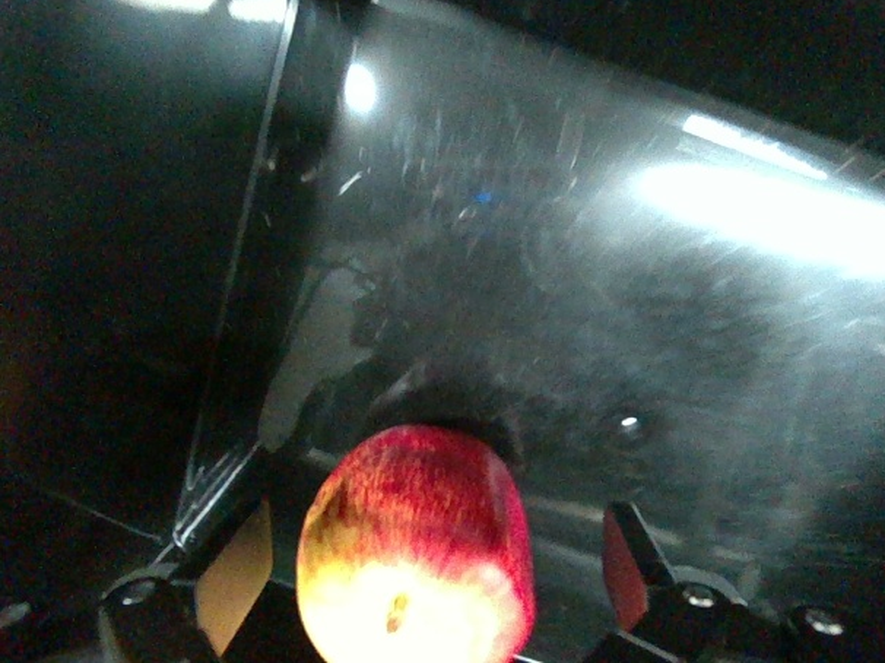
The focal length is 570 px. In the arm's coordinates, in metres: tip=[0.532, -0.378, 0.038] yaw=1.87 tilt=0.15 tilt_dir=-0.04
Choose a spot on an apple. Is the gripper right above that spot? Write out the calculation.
Apple: pixel (414, 567)
Spot straight below the gripper: (436, 532)
Gap right in the picture ≈ -0.003 m
Gap up in the picture ≈ 0.007 m (measured in the arm's xy plane; from this camera angle, the point appears below the landing spot)
Picture right, in the arm's axes = (cos(yaw), sin(yaw)) = (cos(1.87), sin(1.87)) = (-0.295, 0.956)
Picture up, in the arm's axes = (-sin(yaw), cos(yaw)) = (-0.956, -0.295)
Move = gap right × picture right + gap up × picture up = -0.003 × (-0.295, 0.956) + 0.007 × (-0.956, -0.295) = (-0.006, -0.005) m
Target = tip + move = (0.532, -0.378) + (-0.006, -0.005) = (0.526, -0.383) m
Distance to move = √((-0.006)² + (-0.005)²) = 0.008 m
Lined up (within 0.02 m)? 0.008 < 0.02, so yes
